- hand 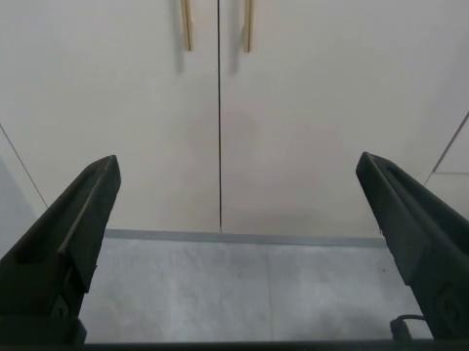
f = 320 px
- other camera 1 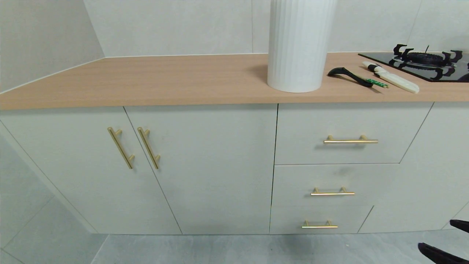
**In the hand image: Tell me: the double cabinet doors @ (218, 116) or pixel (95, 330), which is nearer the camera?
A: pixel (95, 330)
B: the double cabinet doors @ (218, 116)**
B

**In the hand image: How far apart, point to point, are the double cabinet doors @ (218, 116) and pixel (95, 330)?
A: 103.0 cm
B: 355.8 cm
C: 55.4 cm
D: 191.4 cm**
C

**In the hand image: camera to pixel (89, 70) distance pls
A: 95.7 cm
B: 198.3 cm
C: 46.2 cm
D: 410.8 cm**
C

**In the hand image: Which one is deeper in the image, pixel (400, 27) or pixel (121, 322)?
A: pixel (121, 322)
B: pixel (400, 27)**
A

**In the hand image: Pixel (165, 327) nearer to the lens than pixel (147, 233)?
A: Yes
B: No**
A

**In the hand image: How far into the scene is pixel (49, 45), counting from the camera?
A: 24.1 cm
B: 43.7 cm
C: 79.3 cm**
B

